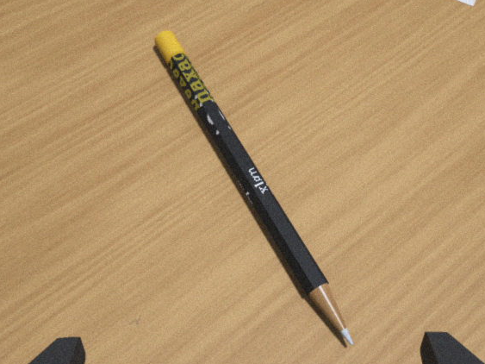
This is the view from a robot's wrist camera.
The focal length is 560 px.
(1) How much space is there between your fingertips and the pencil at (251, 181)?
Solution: 61 mm
